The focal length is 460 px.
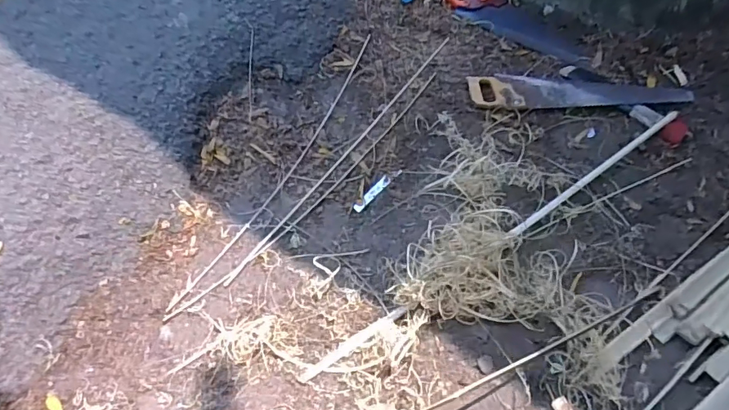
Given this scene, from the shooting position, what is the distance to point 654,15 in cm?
124.3

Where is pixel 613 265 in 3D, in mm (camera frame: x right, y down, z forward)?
(509, 125, 928)

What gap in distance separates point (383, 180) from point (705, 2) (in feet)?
3.013

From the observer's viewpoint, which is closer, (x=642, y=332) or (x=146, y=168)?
(x=642, y=332)

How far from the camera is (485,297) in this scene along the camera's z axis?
2.690 ft

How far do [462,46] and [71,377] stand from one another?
1.206m

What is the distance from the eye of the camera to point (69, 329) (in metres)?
0.896

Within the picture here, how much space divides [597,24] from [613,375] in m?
1.010

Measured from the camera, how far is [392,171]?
1101 mm

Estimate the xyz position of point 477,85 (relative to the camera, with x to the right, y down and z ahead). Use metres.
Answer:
(0.296, -0.311, 1.214)

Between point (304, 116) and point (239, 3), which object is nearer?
point (304, 116)

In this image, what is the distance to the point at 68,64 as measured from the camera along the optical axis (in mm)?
1236

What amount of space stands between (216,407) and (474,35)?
1138 millimetres

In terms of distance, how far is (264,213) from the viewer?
104.8 centimetres

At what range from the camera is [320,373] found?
2.725 ft

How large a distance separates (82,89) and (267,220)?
0.602m

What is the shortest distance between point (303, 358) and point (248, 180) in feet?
1.517

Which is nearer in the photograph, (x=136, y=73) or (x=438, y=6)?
(x=136, y=73)

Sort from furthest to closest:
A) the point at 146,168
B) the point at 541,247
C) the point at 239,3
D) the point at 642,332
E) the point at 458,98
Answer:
the point at 239,3 > the point at 458,98 > the point at 146,168 > the point at 541,247 > the point at 642,332

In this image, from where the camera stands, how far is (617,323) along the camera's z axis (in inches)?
33.53

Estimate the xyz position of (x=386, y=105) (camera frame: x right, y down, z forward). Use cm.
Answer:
(5.7, -25.7, 121.6)

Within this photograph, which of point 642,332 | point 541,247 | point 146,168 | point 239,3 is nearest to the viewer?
point 642,332

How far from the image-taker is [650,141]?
3.470ft
